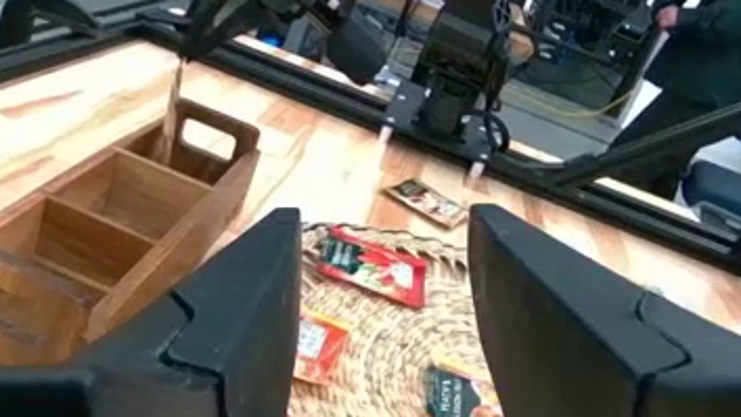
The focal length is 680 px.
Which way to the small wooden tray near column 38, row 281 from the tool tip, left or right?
Left
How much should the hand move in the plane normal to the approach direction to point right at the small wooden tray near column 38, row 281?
122 millimeters left, then 92 millimeters down
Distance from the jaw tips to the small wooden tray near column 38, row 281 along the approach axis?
128 millimeters
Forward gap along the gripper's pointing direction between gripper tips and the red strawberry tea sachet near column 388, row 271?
312 millimeters
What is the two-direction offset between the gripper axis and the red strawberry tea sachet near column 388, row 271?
31 millimeters right, then 202 millimeters down
